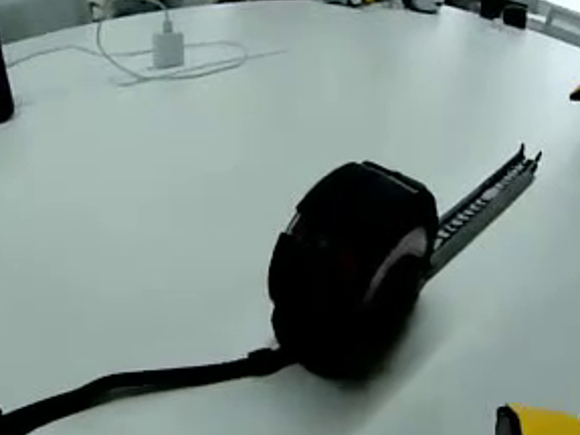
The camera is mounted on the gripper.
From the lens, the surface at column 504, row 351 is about 21 cm away.
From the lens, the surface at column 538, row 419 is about 10 cm away.
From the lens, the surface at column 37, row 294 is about 22 cm away.
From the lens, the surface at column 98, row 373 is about 19 cm away.
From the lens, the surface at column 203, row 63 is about 63 cm away.
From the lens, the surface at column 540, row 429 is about 9 cm away.
